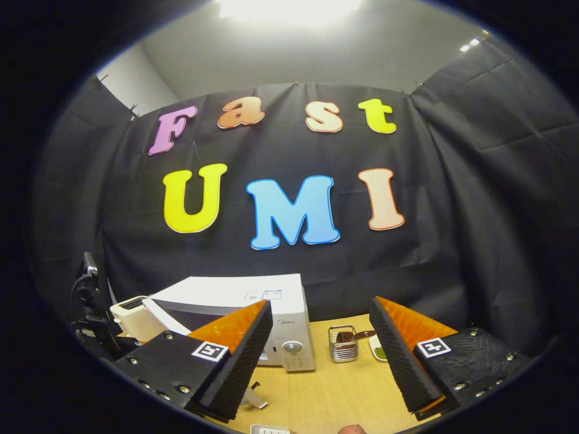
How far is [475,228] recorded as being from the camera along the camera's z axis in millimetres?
531

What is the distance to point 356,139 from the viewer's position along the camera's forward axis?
2.600ft

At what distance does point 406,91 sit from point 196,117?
4.212 ft

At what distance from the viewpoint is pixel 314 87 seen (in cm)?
85.9

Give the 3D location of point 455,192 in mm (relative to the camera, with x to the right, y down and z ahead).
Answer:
(751, -137, 640)

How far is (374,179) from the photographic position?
75.7cm

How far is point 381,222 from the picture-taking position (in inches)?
28.58

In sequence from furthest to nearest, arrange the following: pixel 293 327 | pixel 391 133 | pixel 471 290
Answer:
pixel 391 133 → pixel 471 290 → pixel 293 327

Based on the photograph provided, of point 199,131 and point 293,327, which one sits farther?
point 199,131

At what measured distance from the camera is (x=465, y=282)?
56.1 centimetres

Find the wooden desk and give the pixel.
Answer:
[328,386]

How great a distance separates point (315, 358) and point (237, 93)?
135.3 cm

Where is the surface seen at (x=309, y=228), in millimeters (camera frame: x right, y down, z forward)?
(77, 51, 736)

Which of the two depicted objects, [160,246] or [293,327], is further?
[160,246]

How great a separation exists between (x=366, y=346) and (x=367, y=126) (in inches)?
41.13

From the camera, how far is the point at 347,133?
2.622ft

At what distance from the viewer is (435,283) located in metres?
0.645

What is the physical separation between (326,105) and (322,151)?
1.087 feet
